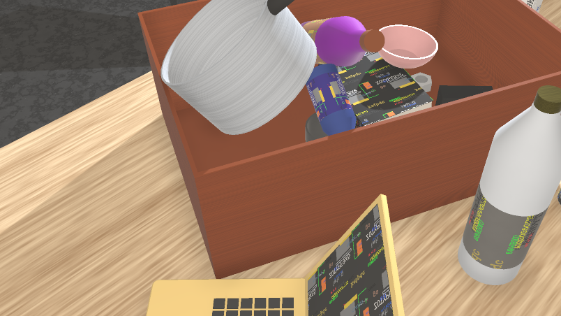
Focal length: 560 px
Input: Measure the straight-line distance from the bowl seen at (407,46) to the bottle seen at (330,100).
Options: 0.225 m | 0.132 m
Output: 0.225 m
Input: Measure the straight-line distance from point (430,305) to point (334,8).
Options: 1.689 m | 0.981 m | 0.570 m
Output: 0.570 m
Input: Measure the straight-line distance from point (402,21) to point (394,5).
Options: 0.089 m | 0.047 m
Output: 0.047 m
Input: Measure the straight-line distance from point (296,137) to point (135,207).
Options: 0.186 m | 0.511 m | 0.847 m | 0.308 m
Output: 0.308 m
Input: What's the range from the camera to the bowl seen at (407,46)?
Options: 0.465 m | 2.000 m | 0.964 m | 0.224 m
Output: 0.964 m
